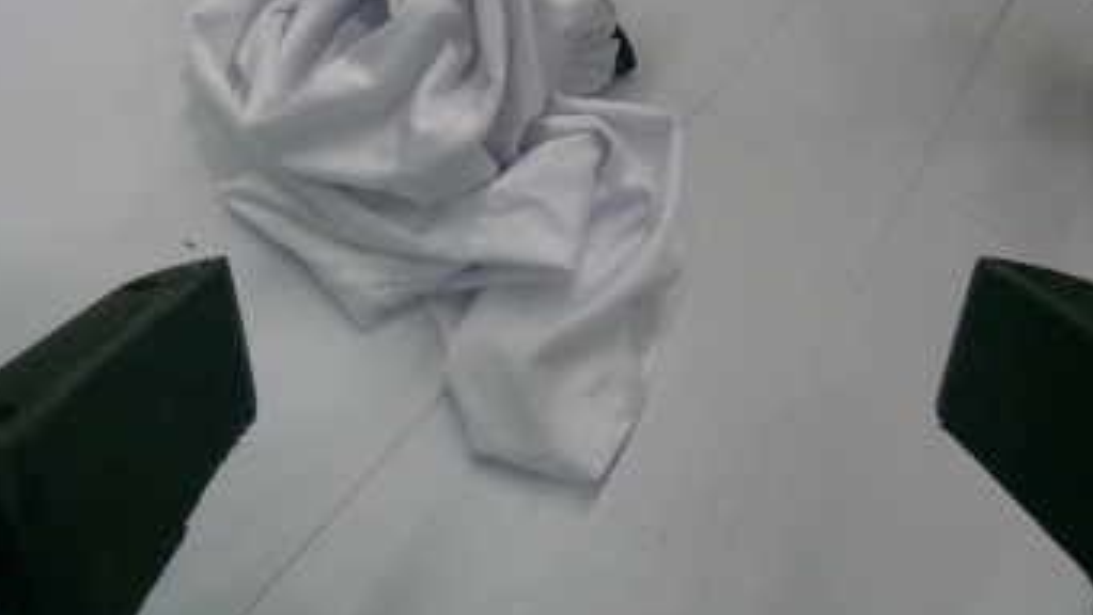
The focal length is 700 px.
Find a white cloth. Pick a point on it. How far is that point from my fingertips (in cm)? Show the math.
Where the fingertips would meet: pixel (582, 316), depth: about 10.8 cm
White cloth: pixel (466, 187), depth: about 18.7 cm
Forward = object depth - fingertip depth = 18.7 - 10.8 = 7.9 cm
Right of the fingertips: about -2.8 cm
Down from the fingertips: about -3.8 cm
Straight-line distance = sqrt(forward^2 + right^2 + down^2) = sqrt(7.9^2 + (-2.8)^2 + (-3.8)^2) = 9.2 cm
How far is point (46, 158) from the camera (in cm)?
21.4
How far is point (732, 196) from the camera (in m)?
0.270
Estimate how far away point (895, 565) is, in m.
0.209
